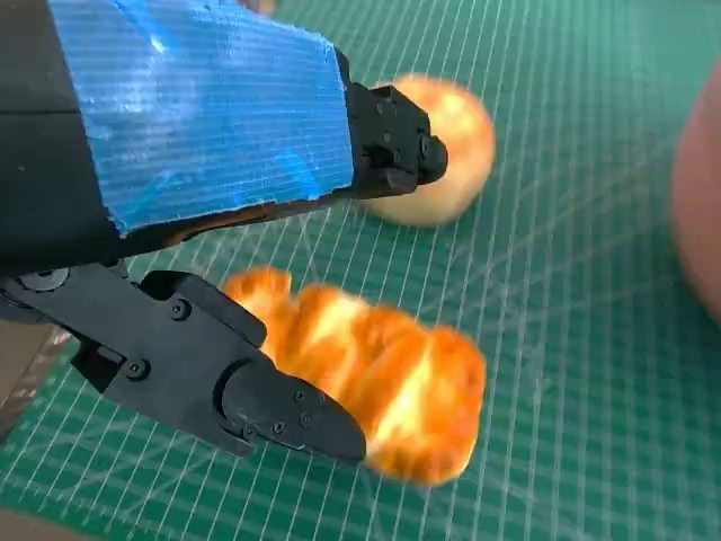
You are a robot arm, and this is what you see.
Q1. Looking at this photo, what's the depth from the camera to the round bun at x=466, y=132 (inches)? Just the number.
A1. 7.9

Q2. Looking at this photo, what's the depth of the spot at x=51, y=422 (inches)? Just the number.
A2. 7.2

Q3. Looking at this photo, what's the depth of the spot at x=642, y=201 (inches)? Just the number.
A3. 9.2

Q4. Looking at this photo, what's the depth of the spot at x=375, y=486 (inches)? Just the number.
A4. 6.7

